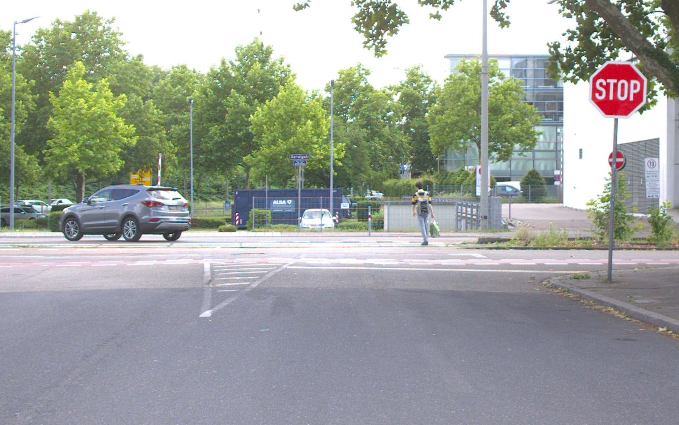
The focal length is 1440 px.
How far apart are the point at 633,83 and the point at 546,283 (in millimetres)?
3672

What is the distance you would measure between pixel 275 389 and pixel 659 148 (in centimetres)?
5617

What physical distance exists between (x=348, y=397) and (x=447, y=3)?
61.6ft

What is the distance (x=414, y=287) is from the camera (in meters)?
22.1

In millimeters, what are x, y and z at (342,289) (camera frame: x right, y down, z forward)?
(43, 1127, 21119)

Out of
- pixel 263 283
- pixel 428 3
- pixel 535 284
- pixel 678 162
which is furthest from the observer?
pixel 678 162

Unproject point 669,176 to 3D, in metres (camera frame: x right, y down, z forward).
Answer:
(14.06, -1.52, 61.26)

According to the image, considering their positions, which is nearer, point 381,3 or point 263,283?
point 263,283

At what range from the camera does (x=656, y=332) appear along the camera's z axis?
16352mm

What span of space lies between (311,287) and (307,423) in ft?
41.6

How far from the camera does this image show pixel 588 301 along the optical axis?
2045 cm

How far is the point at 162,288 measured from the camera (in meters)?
21.3

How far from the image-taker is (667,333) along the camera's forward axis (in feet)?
53.1

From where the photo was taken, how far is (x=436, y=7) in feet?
93.6

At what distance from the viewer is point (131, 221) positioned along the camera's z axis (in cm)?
4368

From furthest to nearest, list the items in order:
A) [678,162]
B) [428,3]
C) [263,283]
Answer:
[678,162] → [428,3] → [263,283]

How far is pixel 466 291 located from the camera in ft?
70.7

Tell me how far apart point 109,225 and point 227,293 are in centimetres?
2469

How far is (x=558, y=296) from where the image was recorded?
2116 centimetres

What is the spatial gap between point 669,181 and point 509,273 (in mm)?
36476

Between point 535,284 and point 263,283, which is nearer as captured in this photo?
point 263,283

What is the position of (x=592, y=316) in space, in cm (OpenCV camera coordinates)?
(319, 131, 1815)
